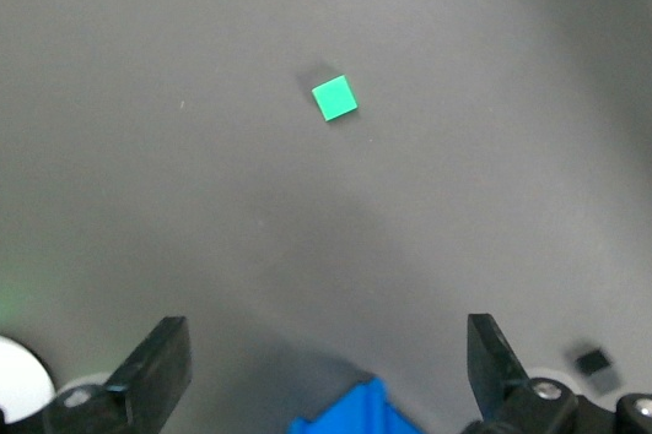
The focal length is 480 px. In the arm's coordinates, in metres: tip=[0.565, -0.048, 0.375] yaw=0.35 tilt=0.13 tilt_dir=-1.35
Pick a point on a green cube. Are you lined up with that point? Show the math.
Green cube: pixel (334, 96)
Going straight down, the gripper lands at: (356, 150)
Gap right in the picture ≈ -0.020 m
Gap up in the picture ≈ 0.063 m
Picture right, in the arm's axes = (cos(yaw), sin(yaw)) = (cos(0.35), sin(0.35)) = (0.939, 0.343)
Picture up, in the arm's axes = (-sin(yaw), cos(yaw)) = (-0.343, 0.939)
Move = gap right × picture right + gap up × picture up = -0.020 × (0.939, 0.343) + 0.063 × (-0.343, 0.939) = (-0.040, 0.052) m
Goal = tip + move = (0.565, -0.048) + (-0.040, 0.052) = (0.525, 0.004) m
Length of the move = √((-0.040)² + 0.052²) = 0.066 m
Lined up (within 0.02 m)? 0.066 ≥ 0.02, so no
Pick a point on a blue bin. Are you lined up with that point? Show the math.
Blue bin: pixel (356, 426)
Going straight down, the gripper lands at: (356, 150)
Gap right in the picture ≈ -0.004 m
Gap up in the picture ≈ -0.304 m
Picture right, in the arm's axes = (cos(yaw), sin(yaw)) = (cos(0.35), sin(0.35)) = (0.939, 0.343)
Picture up, in the arm's axes = (-sin(yaw), cos(yaw)) = (-0.343, 0.939)
Move = gap right × picture right + gap up × picture up = -0.004 × (0.939, 0.343) + (-0.304) × (-0.343, 0.939) = (0.101, -0.287) m
Goal = tip + move = (0.565, -0.048) + (0.101, -0.287) = (0.666, -0.335) m
Length of the move = √(0.101² + (-0.287)²) = 0.304 m
Lined up (within 0.02 m)? 0.304 ≥ 0.02, so no
